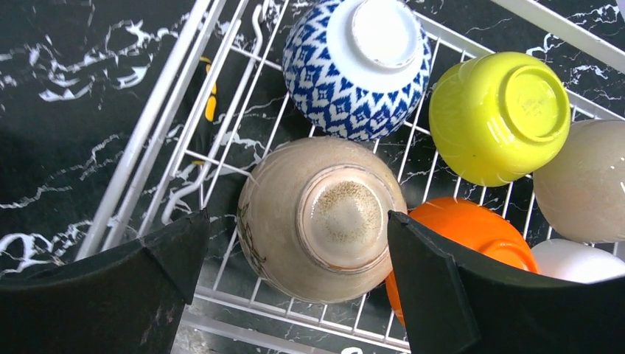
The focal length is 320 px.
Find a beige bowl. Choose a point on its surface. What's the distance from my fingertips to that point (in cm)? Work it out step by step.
Where the fingertips would meet: at (296, 218), depth ≈ 14.9 cm
Beige bowl: at (324, 217), depth ≈ 17.2 cm
Ahead = object depth - fingertip depth = 17.2 - 14.9 = 2.3 cm
Right of the fingertips ≈ 1.4 cm
Down from the fingertips ≈ 0.3 cm
Straight-line distance = √(ahead² + right² + down²) = √(2.3² + 1.4² + 0.3²) = 2.7 cm
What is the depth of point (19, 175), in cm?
23.2
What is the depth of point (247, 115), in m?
0.28
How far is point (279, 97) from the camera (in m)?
0.28
